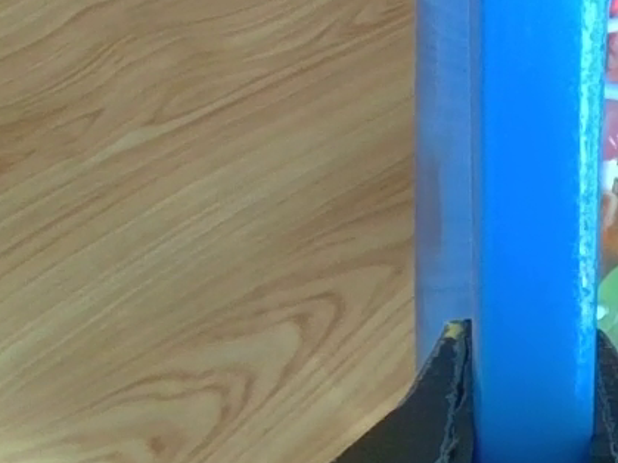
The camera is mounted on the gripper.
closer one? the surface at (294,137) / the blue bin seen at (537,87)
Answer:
It looks like the blue bin seen at (537,87) is nearer.
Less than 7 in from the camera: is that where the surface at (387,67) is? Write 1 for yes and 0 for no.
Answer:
0
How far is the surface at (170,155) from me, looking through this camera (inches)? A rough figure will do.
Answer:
That's 10 in.
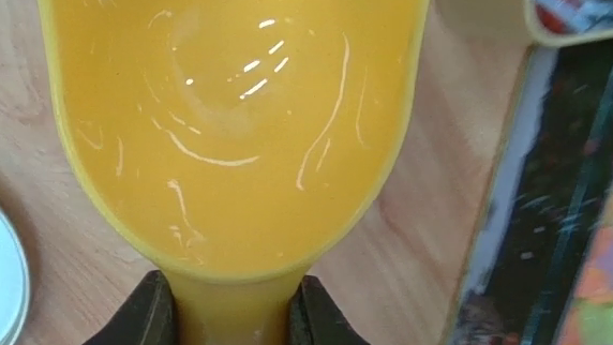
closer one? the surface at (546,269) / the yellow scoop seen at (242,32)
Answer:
It looks like the yellow scoop seen at (242,32) is nearer.
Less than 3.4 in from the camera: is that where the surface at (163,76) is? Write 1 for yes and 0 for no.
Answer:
0
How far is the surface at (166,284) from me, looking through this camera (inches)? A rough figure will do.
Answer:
That's 5 in.
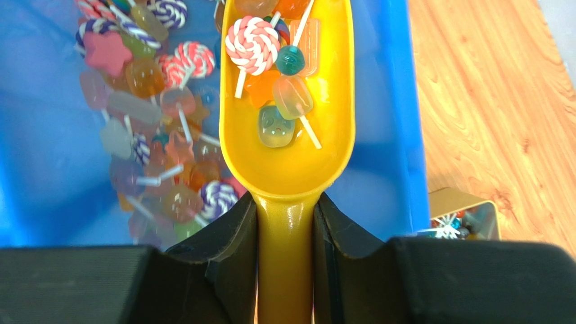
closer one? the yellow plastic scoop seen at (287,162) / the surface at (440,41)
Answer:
It looks like the yellow plastic scoop seen at (287,162) is nearer.
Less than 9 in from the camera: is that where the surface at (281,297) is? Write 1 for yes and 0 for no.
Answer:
1
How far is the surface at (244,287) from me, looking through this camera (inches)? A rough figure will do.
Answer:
That's 3 in.
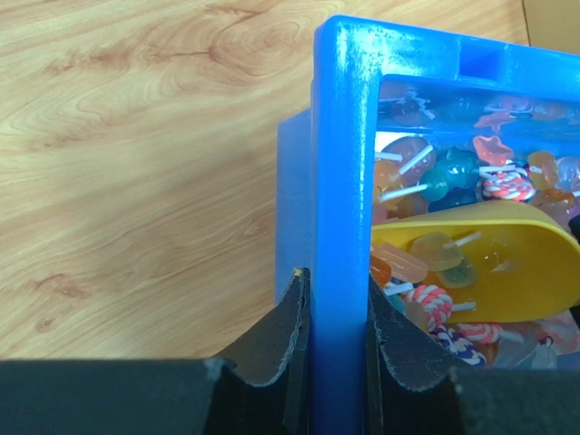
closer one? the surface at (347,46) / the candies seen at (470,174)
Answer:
It looks like the surface at (347,46) is nearer.
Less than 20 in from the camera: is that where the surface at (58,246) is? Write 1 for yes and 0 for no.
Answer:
1
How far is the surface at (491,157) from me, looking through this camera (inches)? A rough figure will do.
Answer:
That's 8 in.
